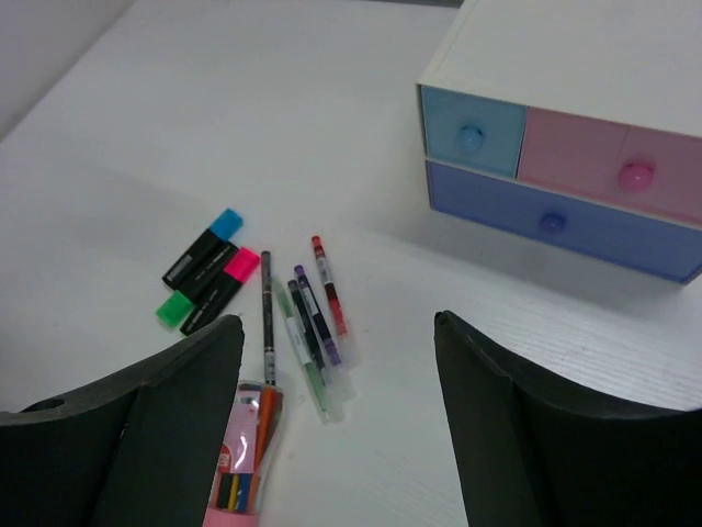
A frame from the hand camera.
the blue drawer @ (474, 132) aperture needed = 7.2 cm
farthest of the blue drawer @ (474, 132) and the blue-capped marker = the blue-capped marker
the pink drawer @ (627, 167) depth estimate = 27.2 cm
